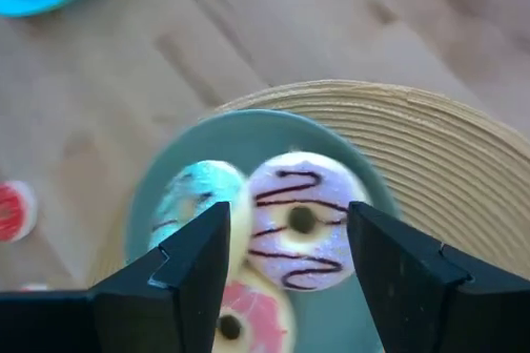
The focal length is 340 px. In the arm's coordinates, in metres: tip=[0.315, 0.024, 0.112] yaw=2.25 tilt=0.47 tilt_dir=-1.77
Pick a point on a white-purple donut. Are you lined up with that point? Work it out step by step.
White-purple donut: at (296, 227)
Spot straight below the gripper: (331, 196)
Error right in the image ≈ -0.021 m
Error up in the image ≈ -0.020 m
Image right, in the arm's axes = (cos(yaw), sin(yaw)) = (cos(2.25), sin(2.25)) = (-0.628, 0.778)
Image up, in the arm's axes = (-sin(yaw), cos(yaw)) = (-0.778, -0.628)
Move = error right × image right + error up × image up = -0.021 × (-0.628, 0.778) + (-0.020) × (-0.778, -0.628) = (0.029, -0.004) m
Goal = tip + move = (0.315, 0.024) + (0.029, -0.004) = (0.344, 0.020) m
Distance to move = √(0.029² + (-0.004)²) = 0.029 m
Lined up (within 0.02 m)? 0.029 ≥ 0.02, so no
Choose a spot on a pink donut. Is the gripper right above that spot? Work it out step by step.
Pink donut: at (239, 327)
Spot straight below the gripper: (331, 196)
Error right in the image ≈ -0.055 m
Error up in the image ≈ -0.082 m
Image right, in the arm's axes = (cos(yaw), sin(yaw)) = (cos(2.25), sin(2.25)) = (-0.628, 0.778)
Image up, in the arm's axes = (-sin(yaw), cos(yaw)) = (-0.778, -0.628)
Move = error right × image right + error up × image up = -0.055 × (-0.628, 0.778) + (-0.082) × (-0.778, -0.628) = (0.098, 0.009) m
Goal = tip + move = (0.315, 0.024) + (0.098, 0.009) = (0.413, 0.033) m
Distance to move = √(0.098² + 0.009²) = 0.098 m
Lined up (within 0.02 m)? 0.098 ≥ 0.02, so no
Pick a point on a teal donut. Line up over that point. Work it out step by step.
Teal donut: at (191, 202)
Spot straight below the gripper: (331, 196)
Error right in the image ≈ -0.076 m
Error up in the image ≈ -0.004 m
Image right, in the arm's axes = (cos(yaw), sin(yaw)) = (cos(2.25), sin(2.25)) = (-0.628, 0.778)
Image up, in the arm's axes = (-sin(yaw), cos(yaw)) = (-0.778, -0.628)
Move = error right × image right + error up × image up = -0.076 × (-0.628, 0.778) + (-0.004) × (-0.778, -0.628) = (0.051, -0.057) m
Goal = tip + move = (0.315, 0.024) + (0.051, -0.057) = (0.366, -0.033) m
Distance to move = √(0.051² + (-0.057)²) = 0.076 m
Lined up before the move (within 0.02 m)? 0.076 ≥ 0.02, so no
